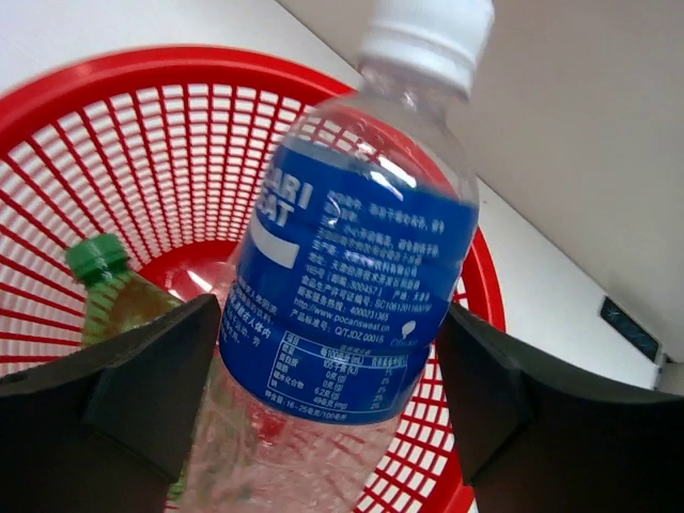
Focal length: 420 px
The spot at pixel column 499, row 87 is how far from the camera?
0.390 m

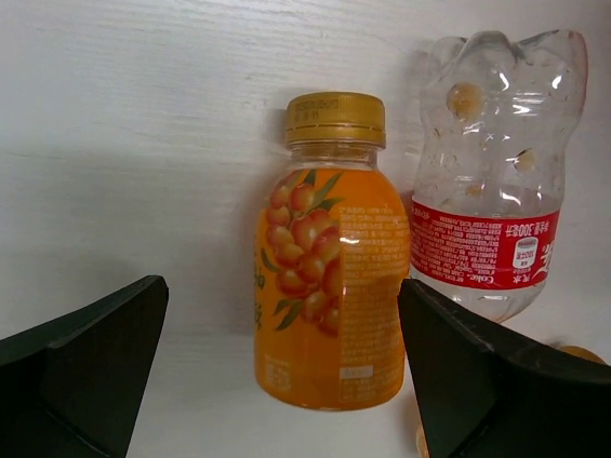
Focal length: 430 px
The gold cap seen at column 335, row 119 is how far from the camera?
0.150 m

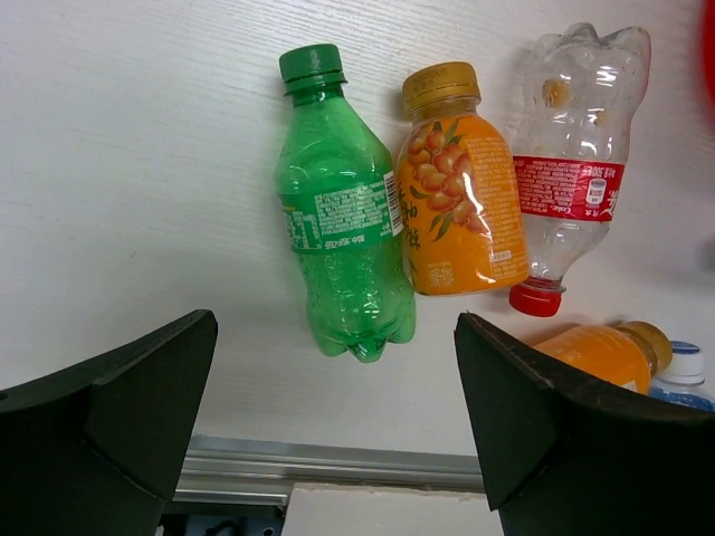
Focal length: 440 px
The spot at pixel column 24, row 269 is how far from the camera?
0.240 m

